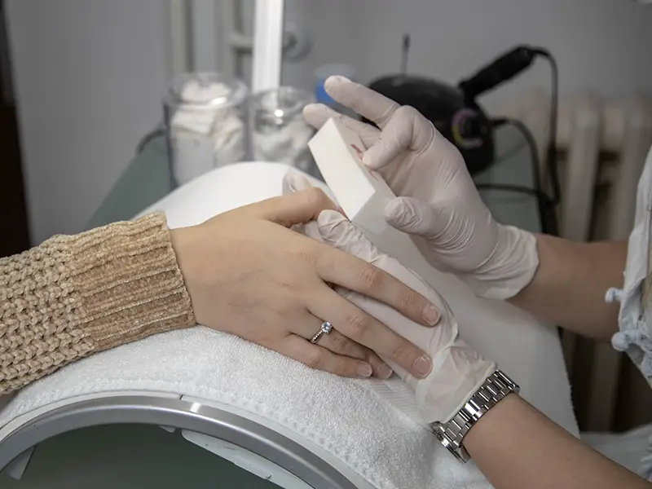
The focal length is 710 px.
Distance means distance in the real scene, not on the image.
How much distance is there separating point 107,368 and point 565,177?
1030 mm

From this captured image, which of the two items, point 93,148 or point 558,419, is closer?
point 558,419

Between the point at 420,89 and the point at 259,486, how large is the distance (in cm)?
76

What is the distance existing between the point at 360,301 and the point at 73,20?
1124 millimetres

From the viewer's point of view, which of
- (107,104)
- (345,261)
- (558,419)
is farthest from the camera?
(107,104)

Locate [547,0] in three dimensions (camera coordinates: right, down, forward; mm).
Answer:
(419, -462, 1345)

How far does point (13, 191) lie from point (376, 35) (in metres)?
0.88

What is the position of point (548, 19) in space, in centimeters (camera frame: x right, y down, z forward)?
(43, -43, 136)

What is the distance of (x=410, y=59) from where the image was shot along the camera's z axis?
1.44 m

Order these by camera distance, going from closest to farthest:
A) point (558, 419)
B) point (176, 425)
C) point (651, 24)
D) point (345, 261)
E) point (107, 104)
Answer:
point (176, 425) < point (345, 261) < point (558, 419) < point (651, 24) < point (107, 104)

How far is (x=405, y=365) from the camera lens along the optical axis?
2.18 feet

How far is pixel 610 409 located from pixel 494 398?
36.2 inches

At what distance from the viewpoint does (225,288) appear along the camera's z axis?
2.14 ft

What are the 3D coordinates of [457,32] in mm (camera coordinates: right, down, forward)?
(259, -418, 1399)

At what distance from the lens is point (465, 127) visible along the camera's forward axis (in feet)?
3.90

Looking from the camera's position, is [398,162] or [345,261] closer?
[345,261]

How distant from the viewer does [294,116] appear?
109 cm

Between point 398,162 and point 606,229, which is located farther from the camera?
point 606,229

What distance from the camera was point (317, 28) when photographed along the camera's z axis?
55.8 inches

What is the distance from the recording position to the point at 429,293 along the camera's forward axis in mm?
691

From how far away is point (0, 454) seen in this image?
23.0 inches

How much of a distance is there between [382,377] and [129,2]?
3.65ft

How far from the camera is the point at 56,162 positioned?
1639mm
